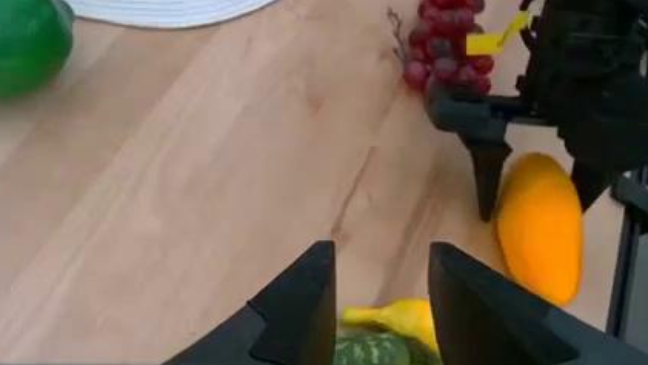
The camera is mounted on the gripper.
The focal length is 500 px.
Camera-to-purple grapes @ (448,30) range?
About 38 cm

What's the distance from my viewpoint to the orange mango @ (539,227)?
About 35 cm

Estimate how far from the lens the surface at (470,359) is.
About 8 cm

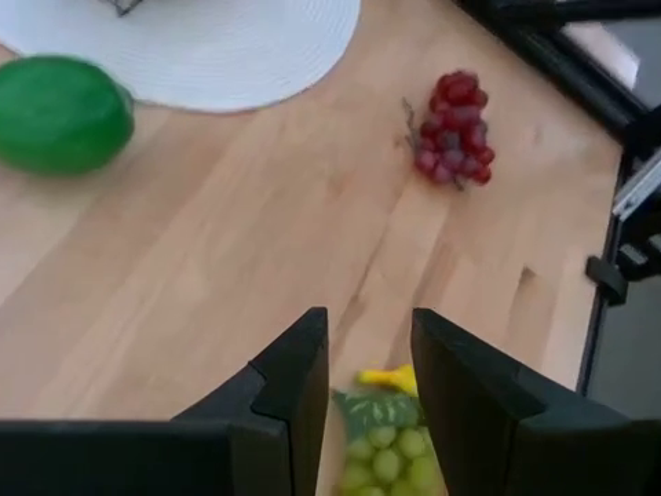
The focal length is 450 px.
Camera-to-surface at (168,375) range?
About 28 cm

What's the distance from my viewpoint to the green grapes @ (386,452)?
About 27 cm

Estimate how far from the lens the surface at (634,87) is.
About 61 cm

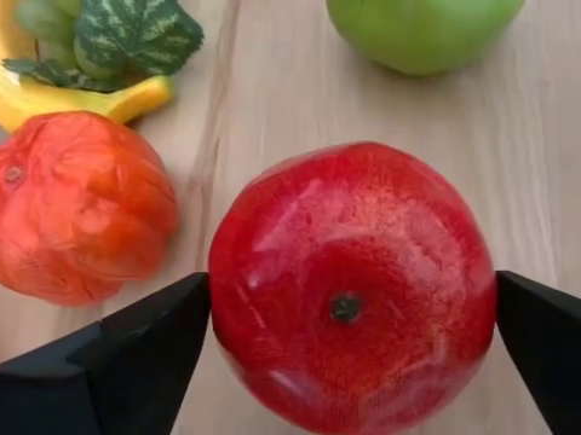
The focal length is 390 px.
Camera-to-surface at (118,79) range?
About 20 cm

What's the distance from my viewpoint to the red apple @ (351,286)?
About 8 cm

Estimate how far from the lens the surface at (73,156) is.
About 14 cm

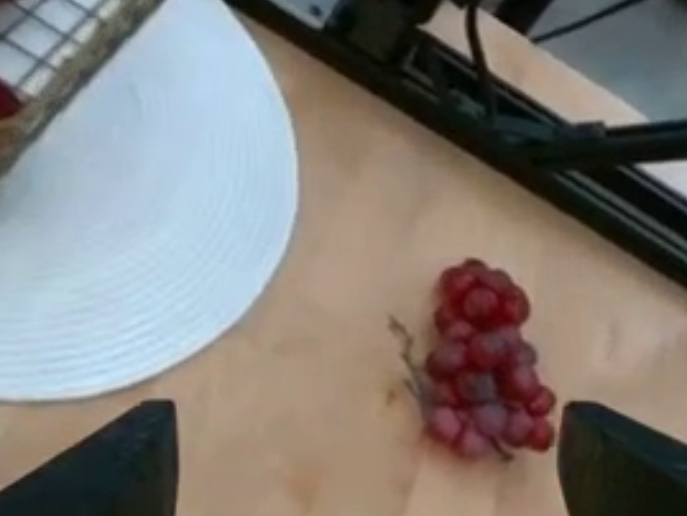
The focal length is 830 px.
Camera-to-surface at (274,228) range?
About 47 cm

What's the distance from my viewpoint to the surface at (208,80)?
About 51 cm

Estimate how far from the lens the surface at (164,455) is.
About 9 cm

